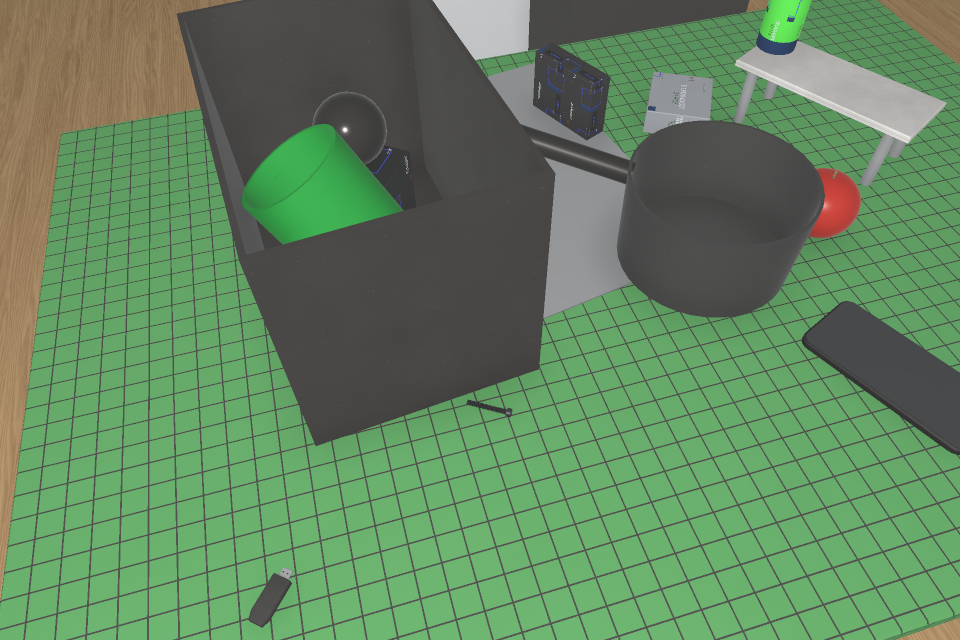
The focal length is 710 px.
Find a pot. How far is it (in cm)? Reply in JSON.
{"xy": [709, 203], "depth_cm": 74.5}
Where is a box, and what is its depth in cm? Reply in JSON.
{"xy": [570, 90], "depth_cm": 79.5}
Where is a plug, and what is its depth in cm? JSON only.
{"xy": [270, 598], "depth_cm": 50.1}
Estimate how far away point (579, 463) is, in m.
0.570
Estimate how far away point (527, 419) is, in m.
0.595
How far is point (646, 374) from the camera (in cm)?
62.1
